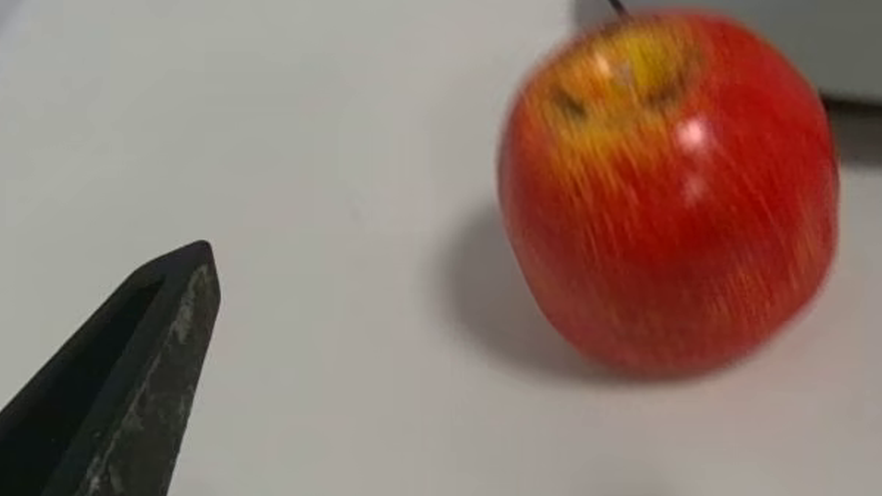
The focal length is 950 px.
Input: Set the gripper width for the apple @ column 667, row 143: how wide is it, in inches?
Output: about 3 inches
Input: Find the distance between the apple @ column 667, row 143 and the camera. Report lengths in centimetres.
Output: about 19 centimetres
